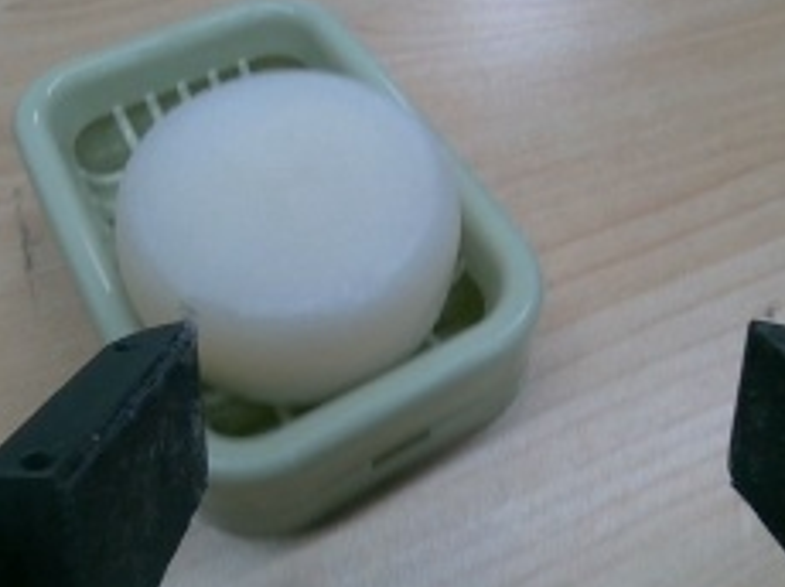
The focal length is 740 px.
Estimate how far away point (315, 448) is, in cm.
12.9
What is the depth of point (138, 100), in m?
0.189
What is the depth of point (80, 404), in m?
0.076
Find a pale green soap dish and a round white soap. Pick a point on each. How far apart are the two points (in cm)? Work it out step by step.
Pale green soap dish: at (295, 459), depth ≈ 12.8 cm
Round white soap: at (284, 196), depth ≈ 13.8 cm
Difference across the image ≈ 4.7 cm
Depth difference = 13.8 - 12.8 = 1.0 cm
Straight-line distance = √(difference across the image² + depth difference²) = √(4.7² + 1.0²) = 4.8 cm
